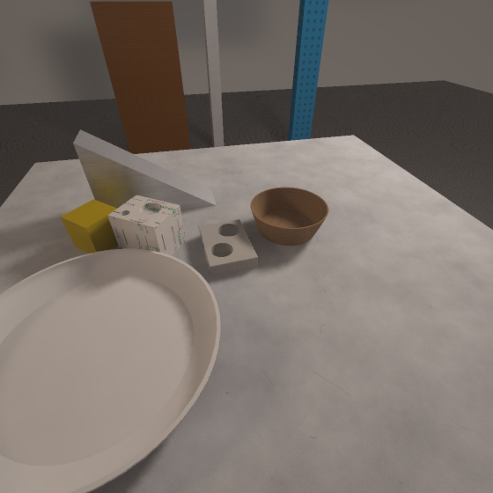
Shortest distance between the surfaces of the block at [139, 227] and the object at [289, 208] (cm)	9 cm
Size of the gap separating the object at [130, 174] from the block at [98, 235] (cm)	2 cm
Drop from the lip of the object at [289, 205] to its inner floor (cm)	3 cm
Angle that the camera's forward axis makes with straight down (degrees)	50°
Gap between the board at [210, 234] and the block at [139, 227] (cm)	2 cm
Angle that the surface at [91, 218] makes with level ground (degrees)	1°
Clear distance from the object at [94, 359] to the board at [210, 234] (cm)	2 cm
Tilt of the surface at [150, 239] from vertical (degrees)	0°
